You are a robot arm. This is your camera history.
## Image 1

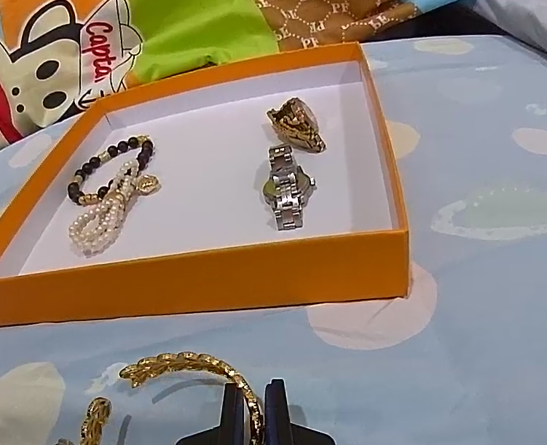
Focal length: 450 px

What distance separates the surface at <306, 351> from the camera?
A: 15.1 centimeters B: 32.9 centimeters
A
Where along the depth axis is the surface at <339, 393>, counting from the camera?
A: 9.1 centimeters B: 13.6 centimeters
B
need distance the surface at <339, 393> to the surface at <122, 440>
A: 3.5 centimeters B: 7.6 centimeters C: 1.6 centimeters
B
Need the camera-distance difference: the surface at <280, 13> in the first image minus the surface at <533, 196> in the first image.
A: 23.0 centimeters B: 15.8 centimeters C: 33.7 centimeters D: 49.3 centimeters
A
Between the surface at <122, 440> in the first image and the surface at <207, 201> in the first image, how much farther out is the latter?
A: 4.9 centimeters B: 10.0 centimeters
B
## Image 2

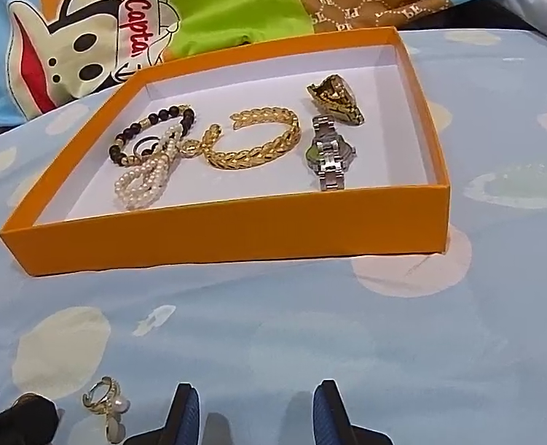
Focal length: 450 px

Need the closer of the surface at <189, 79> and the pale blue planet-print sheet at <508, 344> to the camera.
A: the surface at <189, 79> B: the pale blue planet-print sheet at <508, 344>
B
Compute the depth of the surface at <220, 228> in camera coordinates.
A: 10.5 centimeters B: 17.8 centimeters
B
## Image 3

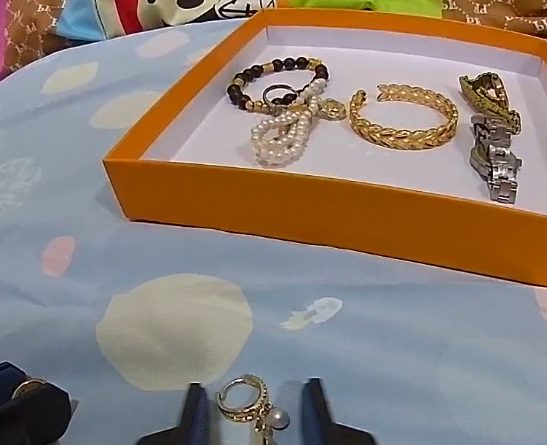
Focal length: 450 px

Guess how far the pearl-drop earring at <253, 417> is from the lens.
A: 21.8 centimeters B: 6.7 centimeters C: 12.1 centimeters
C
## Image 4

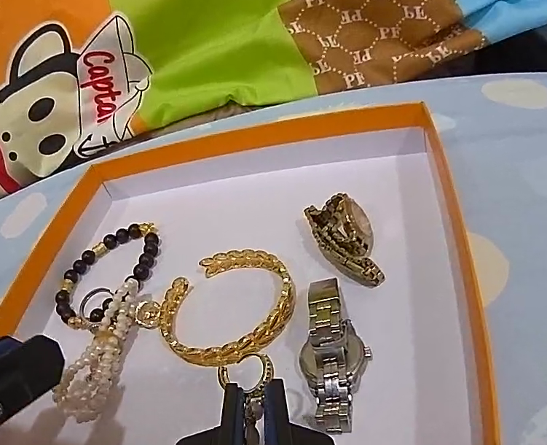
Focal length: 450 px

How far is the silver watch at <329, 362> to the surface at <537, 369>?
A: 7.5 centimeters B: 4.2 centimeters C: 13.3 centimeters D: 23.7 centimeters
A
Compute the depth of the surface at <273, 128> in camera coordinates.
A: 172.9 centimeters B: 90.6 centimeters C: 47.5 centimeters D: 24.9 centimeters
D
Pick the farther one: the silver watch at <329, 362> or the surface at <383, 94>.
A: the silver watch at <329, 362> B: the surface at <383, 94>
B
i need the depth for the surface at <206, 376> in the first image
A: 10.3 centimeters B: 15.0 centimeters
B
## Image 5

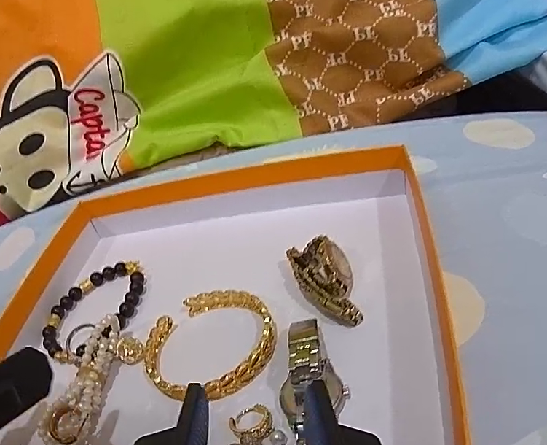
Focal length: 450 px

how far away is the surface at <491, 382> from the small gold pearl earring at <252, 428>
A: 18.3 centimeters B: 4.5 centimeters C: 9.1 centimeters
C
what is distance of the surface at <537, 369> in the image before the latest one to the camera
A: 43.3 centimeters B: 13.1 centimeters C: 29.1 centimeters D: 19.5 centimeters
B
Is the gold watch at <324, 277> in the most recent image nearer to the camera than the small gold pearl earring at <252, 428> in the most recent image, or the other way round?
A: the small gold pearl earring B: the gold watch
A
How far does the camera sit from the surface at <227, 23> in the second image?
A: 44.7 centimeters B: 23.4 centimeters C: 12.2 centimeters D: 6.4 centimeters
A
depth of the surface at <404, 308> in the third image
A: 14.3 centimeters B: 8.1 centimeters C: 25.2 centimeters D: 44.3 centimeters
A
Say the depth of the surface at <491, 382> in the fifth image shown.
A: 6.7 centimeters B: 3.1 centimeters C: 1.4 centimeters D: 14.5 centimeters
D
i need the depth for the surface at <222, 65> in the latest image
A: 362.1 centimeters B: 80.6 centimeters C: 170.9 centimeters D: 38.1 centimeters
D
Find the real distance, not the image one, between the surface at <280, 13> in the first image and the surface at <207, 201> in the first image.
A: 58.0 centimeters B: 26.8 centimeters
B
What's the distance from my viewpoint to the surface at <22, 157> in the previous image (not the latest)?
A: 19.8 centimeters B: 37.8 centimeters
B
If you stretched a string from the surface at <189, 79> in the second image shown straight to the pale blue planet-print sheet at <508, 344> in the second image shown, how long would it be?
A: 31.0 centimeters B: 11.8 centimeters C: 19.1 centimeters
A
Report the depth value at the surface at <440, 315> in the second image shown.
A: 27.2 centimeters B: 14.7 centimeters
B
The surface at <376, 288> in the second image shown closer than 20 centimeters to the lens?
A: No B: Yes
B
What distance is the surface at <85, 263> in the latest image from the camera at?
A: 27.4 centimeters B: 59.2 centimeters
A
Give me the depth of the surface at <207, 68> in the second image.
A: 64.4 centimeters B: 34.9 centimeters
B
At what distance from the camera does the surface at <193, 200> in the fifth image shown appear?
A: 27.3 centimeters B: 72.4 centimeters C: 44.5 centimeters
A
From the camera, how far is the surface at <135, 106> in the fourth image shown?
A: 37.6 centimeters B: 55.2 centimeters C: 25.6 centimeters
A
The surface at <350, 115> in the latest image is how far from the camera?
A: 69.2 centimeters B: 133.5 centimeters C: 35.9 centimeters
C
